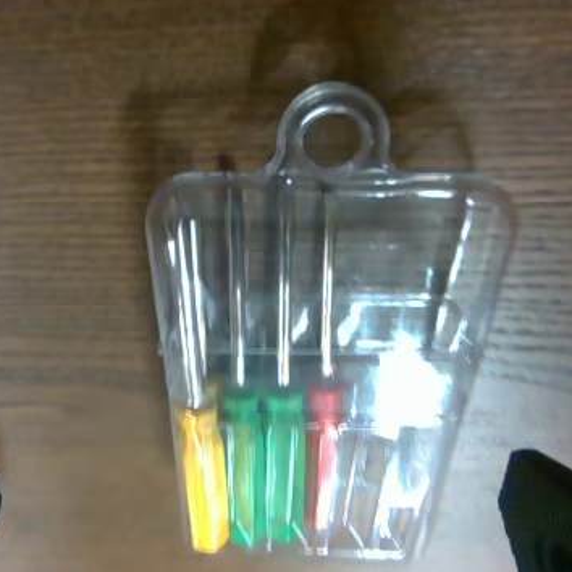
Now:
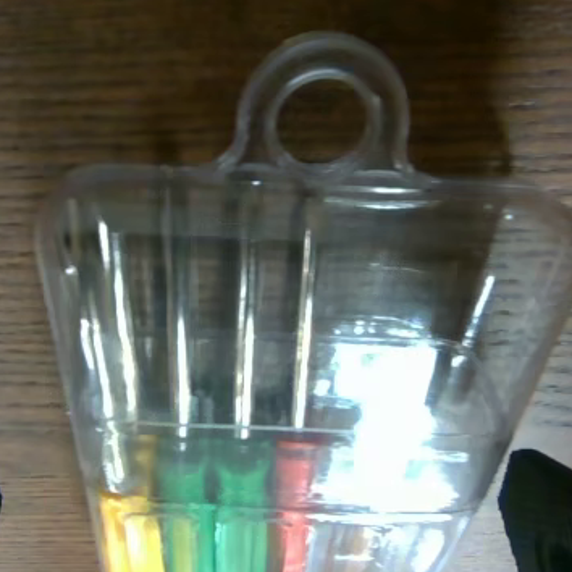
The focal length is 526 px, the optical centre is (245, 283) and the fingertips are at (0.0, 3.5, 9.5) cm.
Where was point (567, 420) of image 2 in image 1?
[507, 373]
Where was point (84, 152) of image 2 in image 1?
[151, 163]
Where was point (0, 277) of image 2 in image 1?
[81, 253]
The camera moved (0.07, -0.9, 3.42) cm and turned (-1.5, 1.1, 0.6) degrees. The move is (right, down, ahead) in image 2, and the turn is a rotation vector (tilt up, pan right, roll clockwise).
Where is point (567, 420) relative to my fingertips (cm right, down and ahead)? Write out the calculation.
Same point in image 1: (507, 373)
Lens distortion: small
Corrected for the turn = (507, 373) rotated by (1.5, -1.1, -0.6) degrees = (494, 355)
Disparity in x = 494 − 567 = -73 px
Pixels from centre = 494 − 245 = 249 px
Depth = (focal length × move right − pixels from centre × move ahead) / disparity = (526 × 0.07 − 249 × 3.42) / (-73) = (36.82 − 851.58) / (-73) = -814.76 / (-73) = 11.2 cm
Right of the camera = (x − centre x) × depth / focal length = (567 − 245) × 11.2 / 526 = 6.9 cm
Down from the camera = (y − centre y) × depth / focal length = (420 − 283) × 11.2 / 526 = 2.9 cm
From the fingertips = (right, down, depth) − fingertips = (6.9, 2.9, 11.2) − (0.0, 3.5, 9.5) = (6.9, -0.6, 1.7) cm
Between the fingers? no
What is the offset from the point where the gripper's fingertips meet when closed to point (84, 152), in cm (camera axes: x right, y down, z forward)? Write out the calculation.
Same point in image 1: (151, 163)
Lens distortion: small
Corrected for the turn = (151, 163) rotated by (1.5, -1.1, -0.6) degrees = (139, 149)
Disparity in x = 139 − 84 = 55 px
Pixels from centre = 139 − 245 = -106 px
Depth = (focal length × move right − pixels from centre × move ahead) / disparity = (526 × 0.07 − (-106) × 3.42) / 55 = (36.82 − (-362.52)) / 55 = 399.34 / 55 = 7.3 cm
Right of the camera = (x − centre x) × depth / focal length = (84 − 245) × 7.3 / 526 = -2.2 cm
Down from the camera = (y − centre y) × depth / focal length = (152 − 283) × 7.3 / 526 = -1.8 cm
From the fingertips = (right, down, depth) − fingertips = (-2.2, -1.8, 7.3) − (0.0, 3.5, 9.5) = (-2.2, -5.3, -2.2) cm
Between the fingers? no
